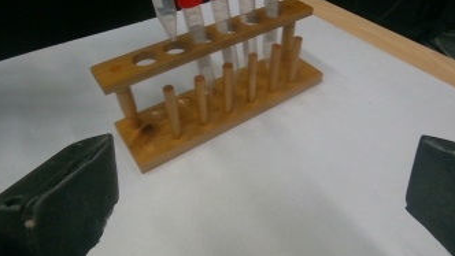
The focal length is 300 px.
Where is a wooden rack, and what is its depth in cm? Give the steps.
Position in the image: (162, 130)
Endpoints: (125, 116), (301, 40)
Size in the image = √((301 - 125)² + (116 - 40)²) = 192 px
Physical size ≈ 19.5 cm
Depth = focal length × physical size / size in the image = 300 × 19.5 / 192 = 30.5 cm
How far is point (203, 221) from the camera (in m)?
0.25
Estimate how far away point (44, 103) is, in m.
0.36
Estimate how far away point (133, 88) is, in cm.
37.6
